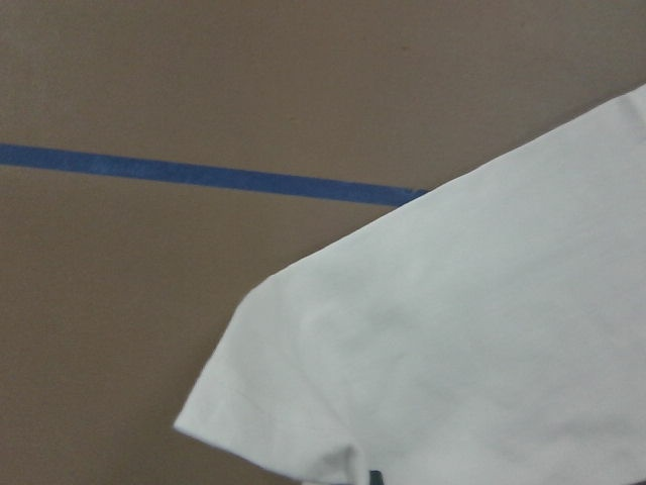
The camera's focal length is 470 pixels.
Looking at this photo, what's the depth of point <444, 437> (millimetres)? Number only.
215
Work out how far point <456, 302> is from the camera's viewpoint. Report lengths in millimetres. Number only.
221
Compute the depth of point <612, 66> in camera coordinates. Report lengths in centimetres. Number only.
24.4
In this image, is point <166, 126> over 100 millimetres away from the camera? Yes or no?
Yes.
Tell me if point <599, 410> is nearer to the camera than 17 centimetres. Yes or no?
No.
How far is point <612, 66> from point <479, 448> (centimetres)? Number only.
20.4
